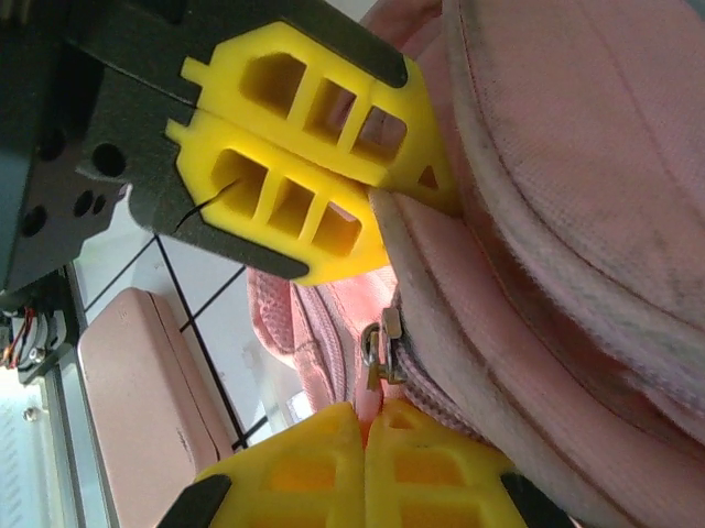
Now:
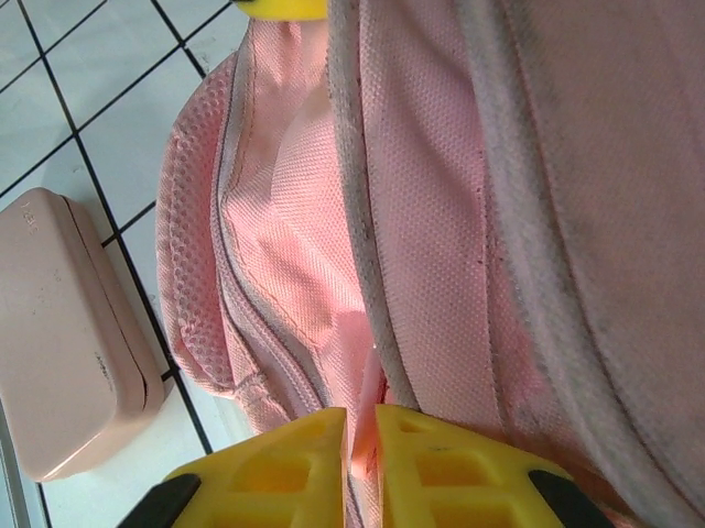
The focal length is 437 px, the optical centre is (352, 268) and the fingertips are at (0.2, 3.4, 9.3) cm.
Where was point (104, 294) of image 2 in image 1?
[183, 376]
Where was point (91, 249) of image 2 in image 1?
[172, 335]
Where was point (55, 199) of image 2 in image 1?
[142, 296]
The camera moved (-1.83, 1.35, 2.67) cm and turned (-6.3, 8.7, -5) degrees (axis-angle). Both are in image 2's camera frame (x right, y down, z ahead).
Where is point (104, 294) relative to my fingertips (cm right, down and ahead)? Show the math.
Same point in image 1: (183, 376)
Lens distortion: small, but the point shifts too little to triangulate reliably
Depth ≈ 23.7 cm
Right of the camera ≈ -13.6 cm
Down from the camera ≈ 1.4 cm
Offset = (right, down, depth) − fingertips = (-13.6, 1.4, 23.7) − (0.2, 3.4, 9.3) = (-13.8, -2.0, 14.4) cm
Would closing now pinch that exact spot? no
